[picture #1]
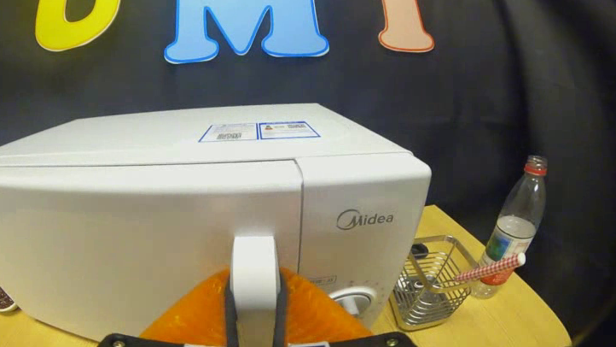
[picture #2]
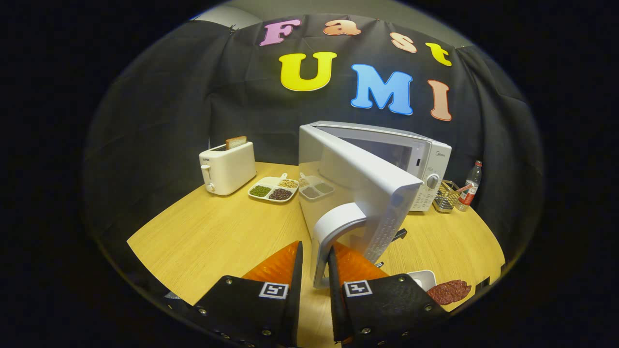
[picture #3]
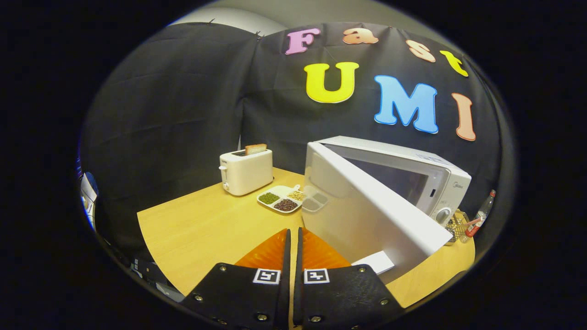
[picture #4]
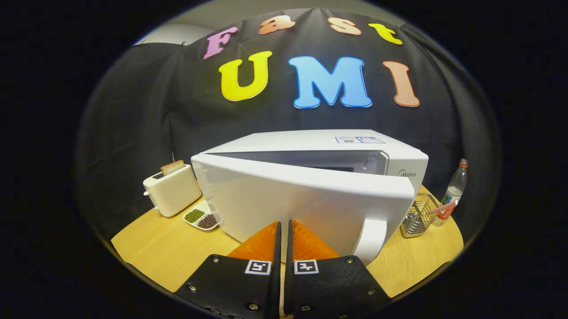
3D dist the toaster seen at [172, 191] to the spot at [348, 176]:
537 mm
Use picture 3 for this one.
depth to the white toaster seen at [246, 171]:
519 mm
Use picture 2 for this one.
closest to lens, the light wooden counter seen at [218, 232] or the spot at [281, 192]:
The light wooden counter seen at [218, 232]
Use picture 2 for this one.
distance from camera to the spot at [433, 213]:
388 mm
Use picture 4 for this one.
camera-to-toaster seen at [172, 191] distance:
382 mm
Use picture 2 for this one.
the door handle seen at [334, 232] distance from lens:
111 mm
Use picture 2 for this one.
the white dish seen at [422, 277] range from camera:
182 mm
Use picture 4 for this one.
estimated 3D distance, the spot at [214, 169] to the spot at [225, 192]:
42 mm
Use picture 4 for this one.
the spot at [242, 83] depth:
580 mm
